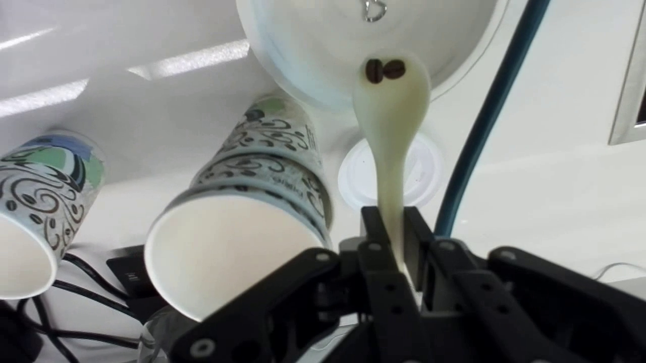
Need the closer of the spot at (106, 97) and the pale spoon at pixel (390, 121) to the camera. The pale spoon at pixel (390, 121).
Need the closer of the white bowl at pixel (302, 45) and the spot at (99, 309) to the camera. The white bowl at pixel (302, 45).
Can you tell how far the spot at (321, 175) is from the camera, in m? 0.211 m.
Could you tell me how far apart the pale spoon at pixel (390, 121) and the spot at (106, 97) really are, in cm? 24.3 cm.
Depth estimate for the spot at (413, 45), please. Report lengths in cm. 26.7 cm.
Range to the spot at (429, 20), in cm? 25.8 cm.
